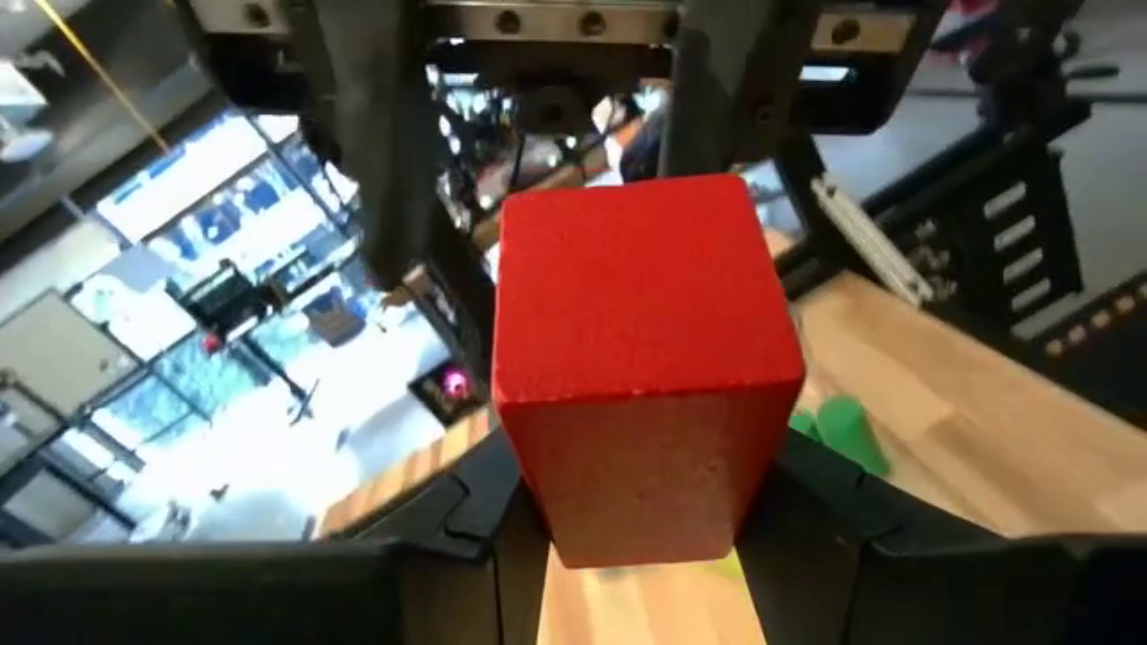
**Question:** To push the green block at (843, 420) off the farther of the photo's left and right edges, which side of it do I poke, right or left?
**Answer:** Right

**Question:** Imagine walking toward the camera from a point far beyond both objects along its line of sight. Which would you reach first, the green block at (843, 420) or the red block at (651, 366)?
**Answer:** The green block

**Question:** If a fog effect that thickens with distance were added to this image, which of the red block at (651, 366) or the green block at (843, 420) would stay more clearly visible?
**Answer:** The red block

**Question:** If a laser dot intended for the red block at (651, 366) fell on the green block at (843, 420), would the dot be off to the left or right of where it should be?
**Answer:** Right

